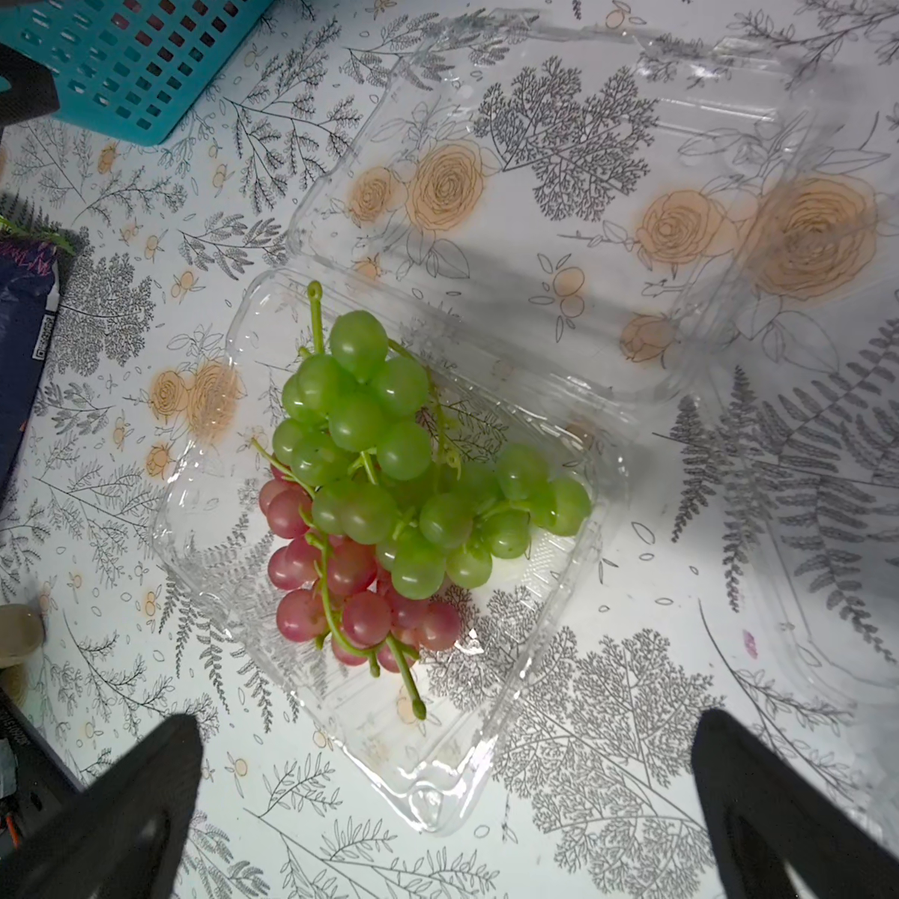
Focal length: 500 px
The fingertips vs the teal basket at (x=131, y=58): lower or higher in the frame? lower
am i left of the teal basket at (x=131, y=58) no
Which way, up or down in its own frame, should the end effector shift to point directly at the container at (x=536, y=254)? up
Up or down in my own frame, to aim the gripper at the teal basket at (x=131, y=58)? up
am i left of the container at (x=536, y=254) yes
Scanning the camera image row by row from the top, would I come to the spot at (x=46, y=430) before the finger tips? yes
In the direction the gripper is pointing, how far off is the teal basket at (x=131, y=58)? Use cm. 28.2
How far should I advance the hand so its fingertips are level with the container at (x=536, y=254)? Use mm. 165
